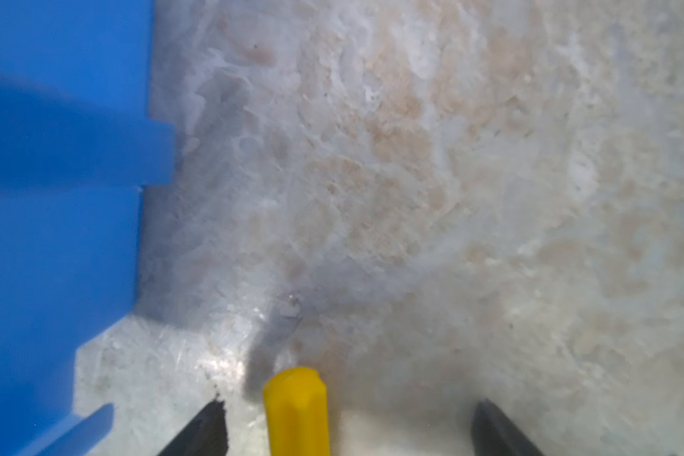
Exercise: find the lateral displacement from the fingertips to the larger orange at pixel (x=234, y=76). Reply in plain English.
I can't tell, because I don't see any larger orange.

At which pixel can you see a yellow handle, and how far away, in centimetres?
(x=298, y=447), 9.2 centimeters

